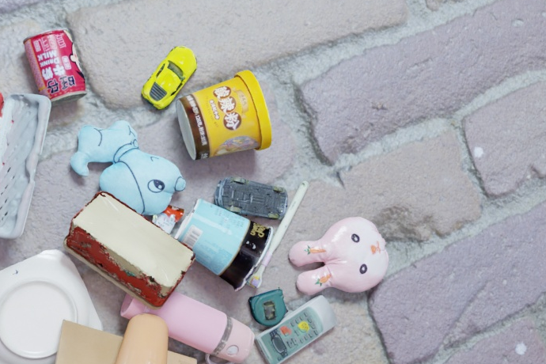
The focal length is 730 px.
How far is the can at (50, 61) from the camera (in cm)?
101.2
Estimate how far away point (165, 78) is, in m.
1.064
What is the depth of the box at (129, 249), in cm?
100.4
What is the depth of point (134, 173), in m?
1.028
